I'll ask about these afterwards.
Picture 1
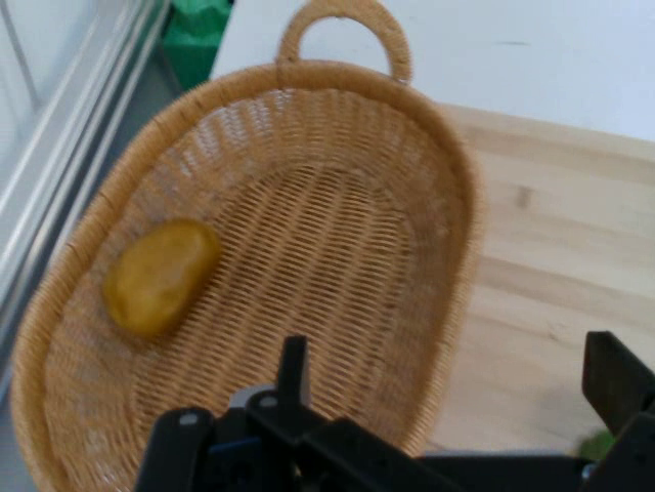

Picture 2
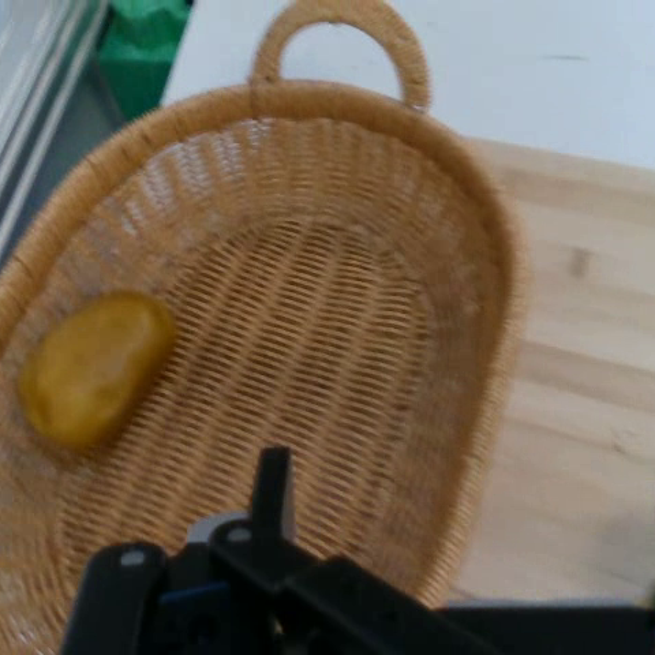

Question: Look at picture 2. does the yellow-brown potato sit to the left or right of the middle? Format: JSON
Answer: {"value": "left"}

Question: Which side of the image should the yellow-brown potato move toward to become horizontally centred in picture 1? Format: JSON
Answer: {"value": "right"}

